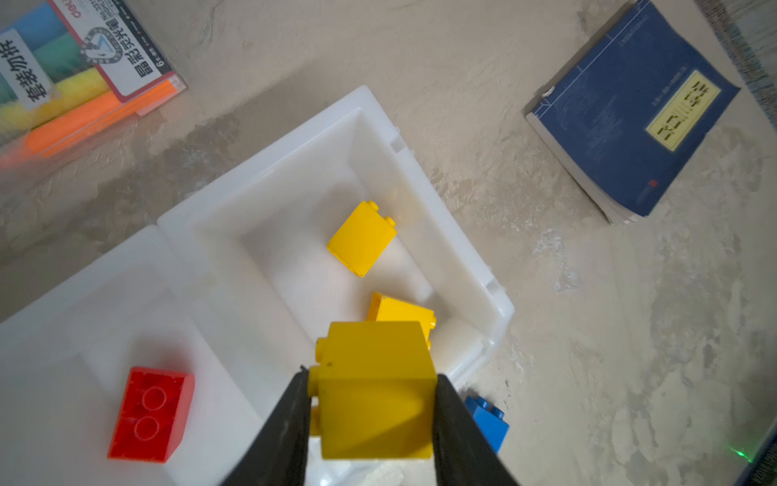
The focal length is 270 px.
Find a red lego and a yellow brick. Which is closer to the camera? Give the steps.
Red lego: at (158, 393), depth ≈ 16.5 cm
Yellow brick: at (373, 377), depth ≈ 8.4 cm
Compare the depths: 8.4 < 16.5
Closer: yellow brick
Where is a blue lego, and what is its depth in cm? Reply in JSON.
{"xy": [487, 416], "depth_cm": 20.9}
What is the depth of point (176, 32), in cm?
20.8
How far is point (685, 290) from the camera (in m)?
0.267
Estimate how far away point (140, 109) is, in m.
0.194
